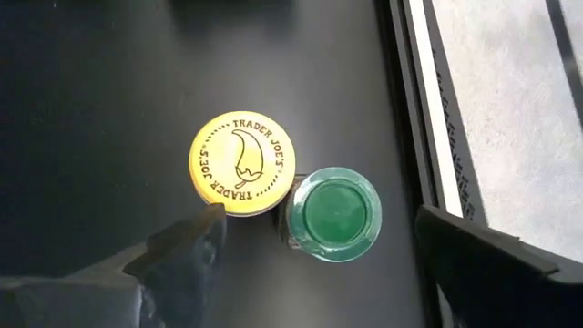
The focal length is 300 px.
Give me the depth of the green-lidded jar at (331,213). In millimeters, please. ~125 mm
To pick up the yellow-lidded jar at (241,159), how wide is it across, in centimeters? ~4.7 cm
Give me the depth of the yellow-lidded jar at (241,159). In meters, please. ~0.134 m
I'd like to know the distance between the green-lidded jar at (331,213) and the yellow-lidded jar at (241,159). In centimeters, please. ~4.6 cm
